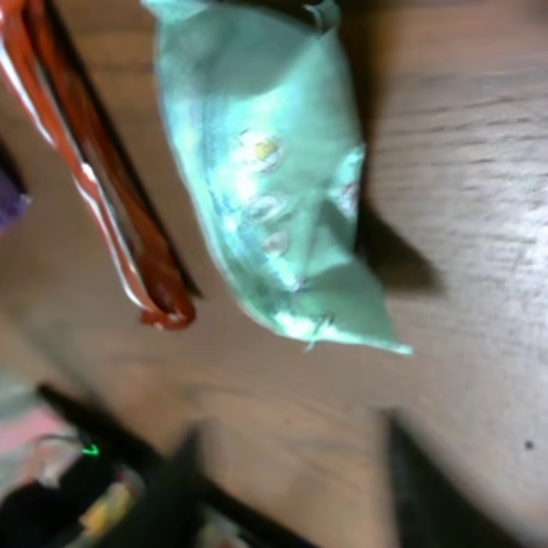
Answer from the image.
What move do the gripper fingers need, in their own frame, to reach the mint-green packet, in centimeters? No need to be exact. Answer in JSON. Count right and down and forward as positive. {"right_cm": -1, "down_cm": -6, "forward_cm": 6}
